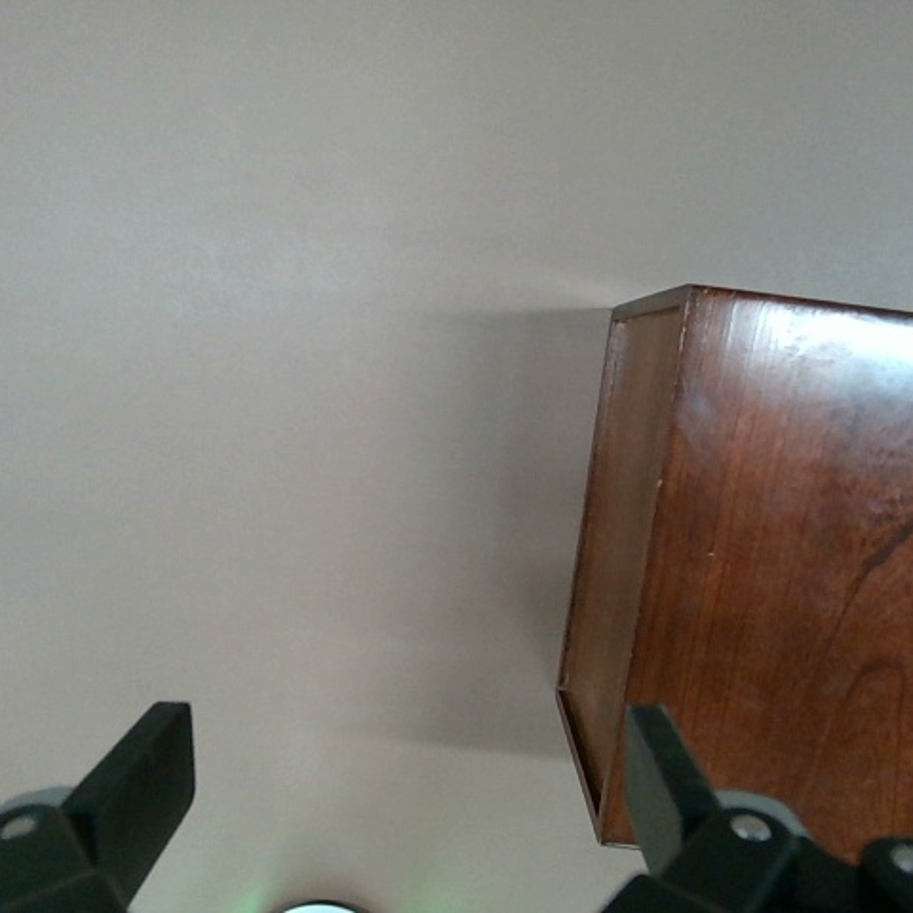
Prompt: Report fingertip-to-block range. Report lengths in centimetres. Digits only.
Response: 34.9

